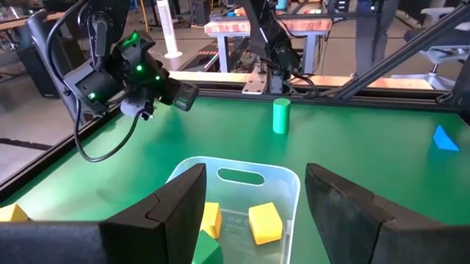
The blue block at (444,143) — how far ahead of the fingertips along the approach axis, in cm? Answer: 25.7 cm
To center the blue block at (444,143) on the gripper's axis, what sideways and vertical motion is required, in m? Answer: 0.325 m right, 0.089 m down
